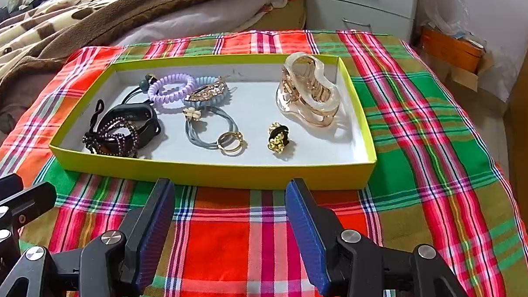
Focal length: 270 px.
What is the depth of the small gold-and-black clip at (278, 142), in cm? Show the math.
Physical size ~ 2.5 cm
Endpoints: (278, 153), (279, 123)
Size in the image = sqrt((279 - 278)**2 + (153 - 123)**2) = 30 px
Distance from the camera = focal length * physical size / size in the image = 270 * 2.5 / 30 = 22.5 cm
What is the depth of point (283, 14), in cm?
85.3
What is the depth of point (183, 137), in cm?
24.7
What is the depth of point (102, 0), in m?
0.871
